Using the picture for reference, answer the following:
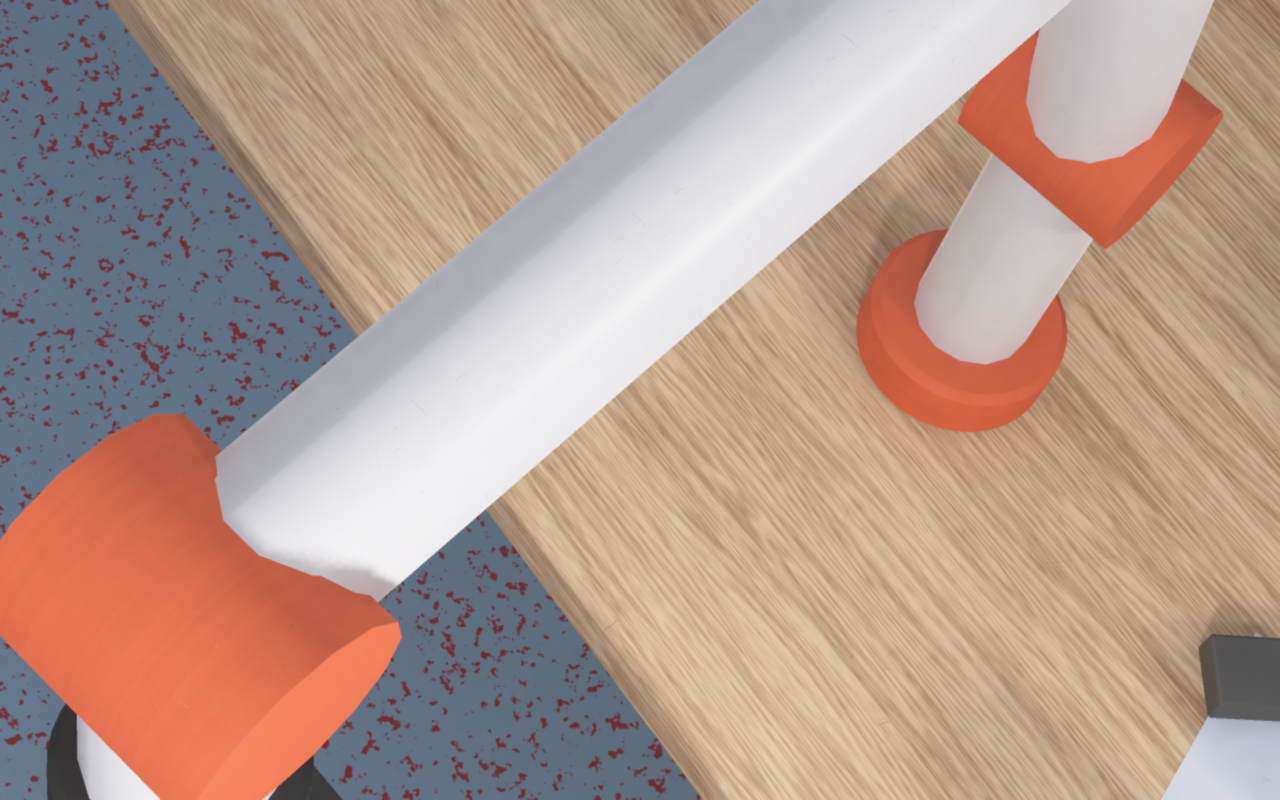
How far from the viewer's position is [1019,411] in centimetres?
114.2

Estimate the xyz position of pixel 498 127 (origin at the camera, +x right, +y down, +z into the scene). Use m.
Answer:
(-0.070, -0.135, 1.181)

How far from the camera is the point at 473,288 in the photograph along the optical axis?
617 millimetres

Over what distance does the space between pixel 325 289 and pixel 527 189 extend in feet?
0.362

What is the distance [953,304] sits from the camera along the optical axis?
109.6 centimetres

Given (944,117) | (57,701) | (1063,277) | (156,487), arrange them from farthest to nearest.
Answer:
1. (57,701)
2. (944,117)
3. (1063,277)
4. (156,487)

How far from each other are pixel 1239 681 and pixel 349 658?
605 millimetres

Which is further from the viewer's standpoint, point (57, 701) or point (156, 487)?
point (57, 701)

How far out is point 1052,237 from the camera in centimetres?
102.8

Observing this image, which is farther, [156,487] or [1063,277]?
[1063,277]

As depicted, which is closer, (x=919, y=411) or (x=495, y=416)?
(x=495, y=416)

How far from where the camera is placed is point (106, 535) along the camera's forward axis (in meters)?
0.588

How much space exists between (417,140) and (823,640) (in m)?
0.317

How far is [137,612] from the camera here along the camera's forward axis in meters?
0.584

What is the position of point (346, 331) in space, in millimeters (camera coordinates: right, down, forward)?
(-228, -53, 1845)

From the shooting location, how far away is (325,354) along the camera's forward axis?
1.832 m

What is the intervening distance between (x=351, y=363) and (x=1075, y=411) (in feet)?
2.035

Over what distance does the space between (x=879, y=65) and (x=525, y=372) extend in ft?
0.415

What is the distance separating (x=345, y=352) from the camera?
24.58 inches

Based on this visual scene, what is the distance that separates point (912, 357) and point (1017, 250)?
9.8cm

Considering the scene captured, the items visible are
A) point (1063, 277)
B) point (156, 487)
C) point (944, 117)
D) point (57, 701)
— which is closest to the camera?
point (156, 487)

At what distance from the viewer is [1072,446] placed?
3.790 ft

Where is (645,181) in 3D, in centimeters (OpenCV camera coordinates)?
(0.1, -5.7, 62.3)
